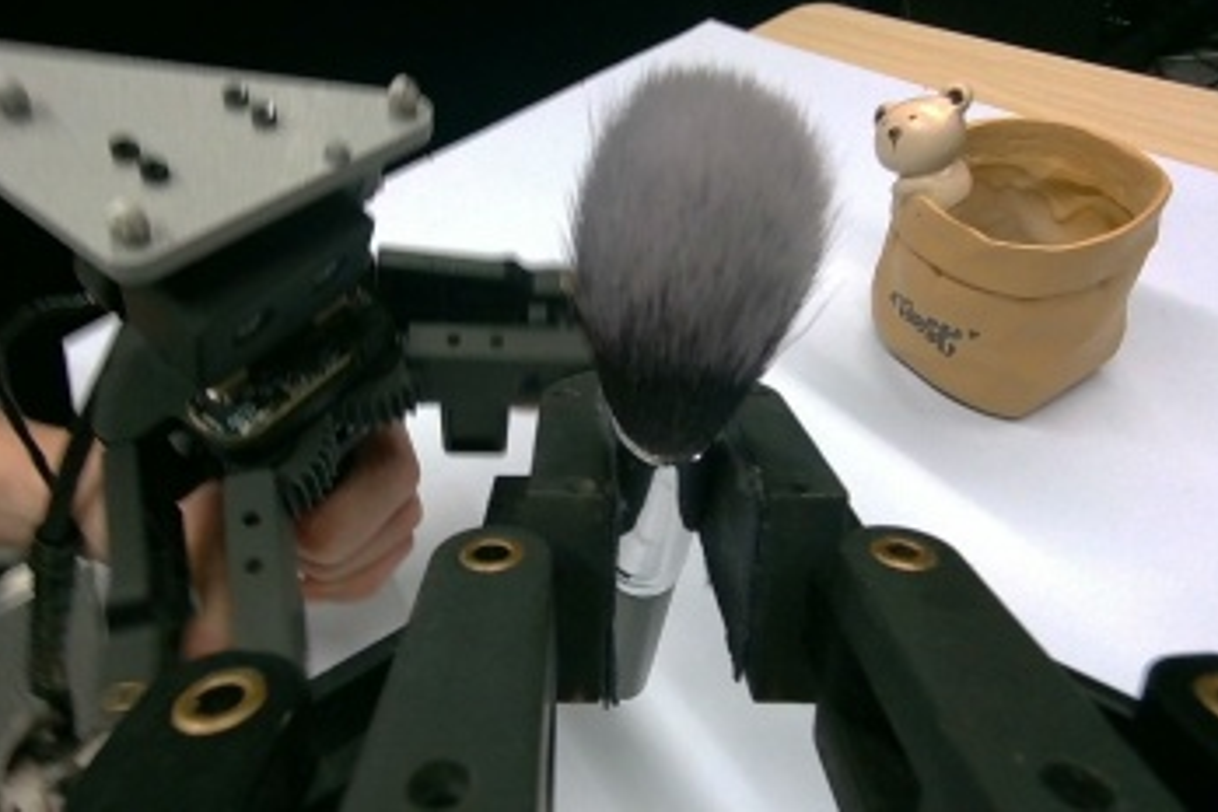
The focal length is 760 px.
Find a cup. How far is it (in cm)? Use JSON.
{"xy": [1013, 271], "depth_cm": 22.5}
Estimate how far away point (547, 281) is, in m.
0.20
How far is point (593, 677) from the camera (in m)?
0.07
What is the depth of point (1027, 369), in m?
0.25
